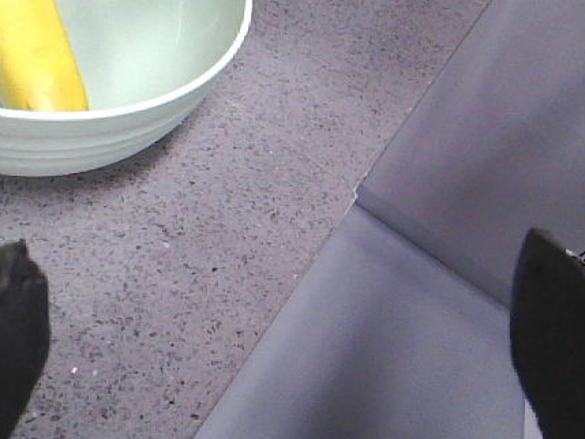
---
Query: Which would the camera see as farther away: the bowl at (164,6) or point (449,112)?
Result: point (449,112)
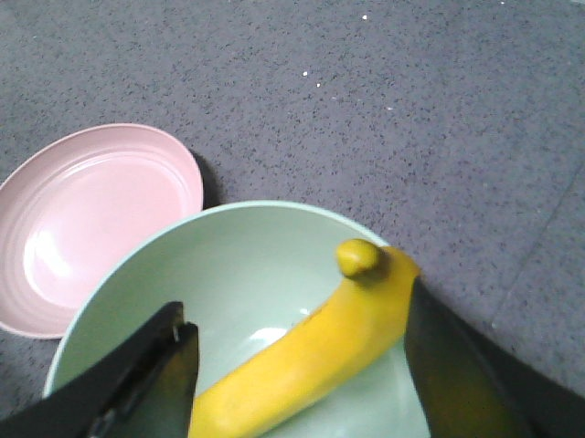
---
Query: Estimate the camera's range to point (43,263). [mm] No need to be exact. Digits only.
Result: 369
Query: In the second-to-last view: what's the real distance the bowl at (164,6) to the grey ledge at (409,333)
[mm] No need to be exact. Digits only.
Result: 817
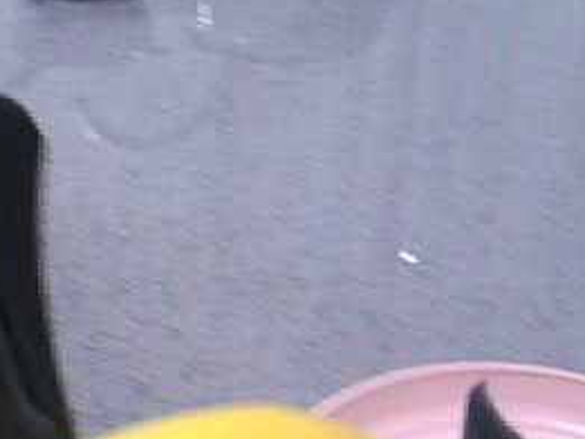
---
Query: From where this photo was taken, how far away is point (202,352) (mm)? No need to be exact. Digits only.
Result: 505
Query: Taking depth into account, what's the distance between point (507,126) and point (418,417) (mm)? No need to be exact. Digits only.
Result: 343
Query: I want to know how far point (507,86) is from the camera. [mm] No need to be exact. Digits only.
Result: 812
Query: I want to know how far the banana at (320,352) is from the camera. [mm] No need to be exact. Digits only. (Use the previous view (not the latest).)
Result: 226
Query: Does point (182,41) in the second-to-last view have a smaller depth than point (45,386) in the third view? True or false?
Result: false
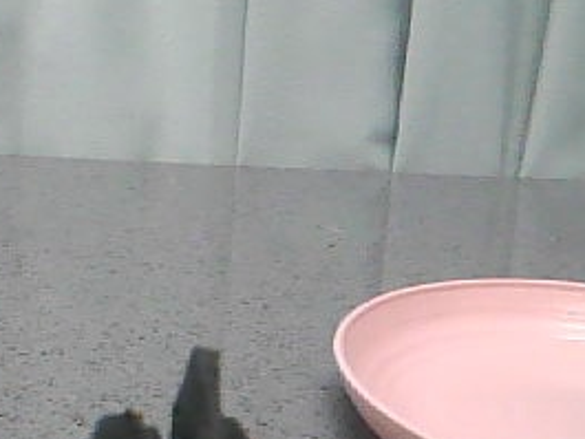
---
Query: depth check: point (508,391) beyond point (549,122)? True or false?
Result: false
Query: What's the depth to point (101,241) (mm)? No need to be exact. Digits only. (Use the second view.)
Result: 371
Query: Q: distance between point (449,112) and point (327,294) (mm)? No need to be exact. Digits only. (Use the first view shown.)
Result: 360
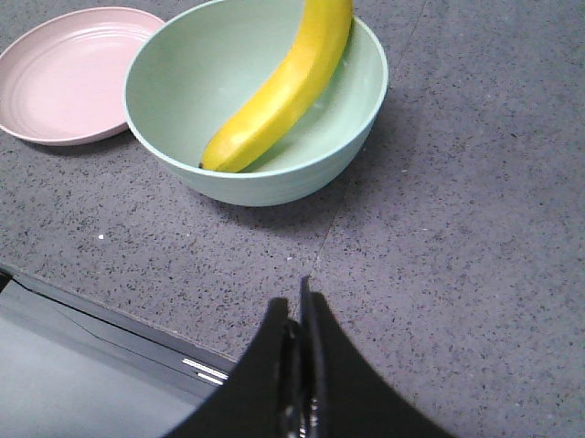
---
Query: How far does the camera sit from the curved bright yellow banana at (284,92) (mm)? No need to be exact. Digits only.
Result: 365
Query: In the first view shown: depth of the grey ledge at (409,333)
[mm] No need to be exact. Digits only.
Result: 1083
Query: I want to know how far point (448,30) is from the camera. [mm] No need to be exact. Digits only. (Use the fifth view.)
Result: 494
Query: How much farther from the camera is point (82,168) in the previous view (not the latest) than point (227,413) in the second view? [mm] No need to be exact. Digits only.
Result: 517
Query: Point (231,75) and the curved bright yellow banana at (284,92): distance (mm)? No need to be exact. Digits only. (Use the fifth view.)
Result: 82
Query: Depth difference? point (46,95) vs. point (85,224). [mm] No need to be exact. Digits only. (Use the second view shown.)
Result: 104
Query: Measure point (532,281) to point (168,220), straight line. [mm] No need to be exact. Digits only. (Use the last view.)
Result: 288
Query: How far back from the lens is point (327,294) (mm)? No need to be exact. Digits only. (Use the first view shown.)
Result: 1072
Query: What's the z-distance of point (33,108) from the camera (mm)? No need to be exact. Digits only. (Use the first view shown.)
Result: 309
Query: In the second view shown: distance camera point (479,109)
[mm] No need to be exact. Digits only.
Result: 380
